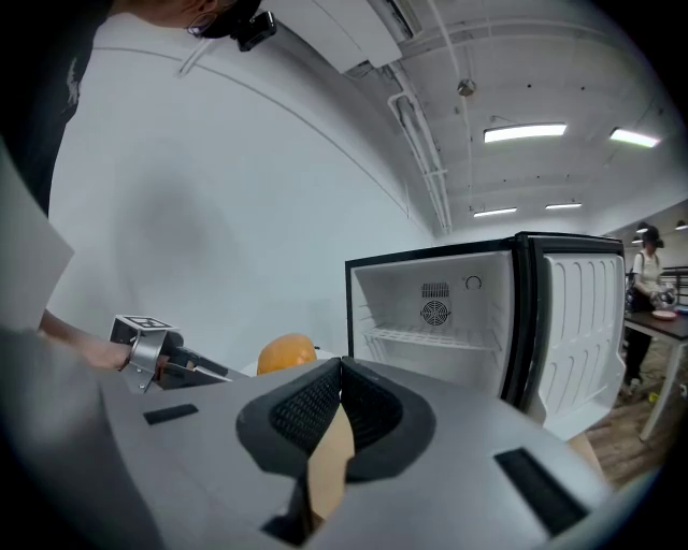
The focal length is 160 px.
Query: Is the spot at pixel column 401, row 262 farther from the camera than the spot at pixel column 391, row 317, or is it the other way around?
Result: the spot at pixel column 391, row 317
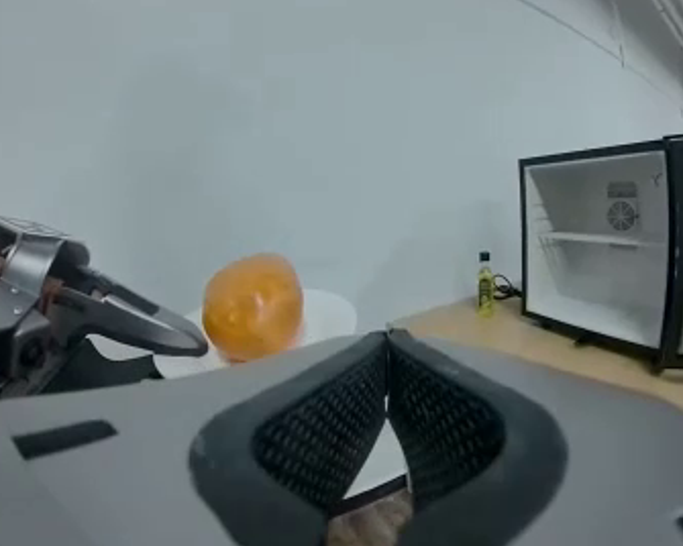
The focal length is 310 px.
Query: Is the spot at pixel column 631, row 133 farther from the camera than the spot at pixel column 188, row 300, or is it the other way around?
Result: the spot at pixel column 631, row 133
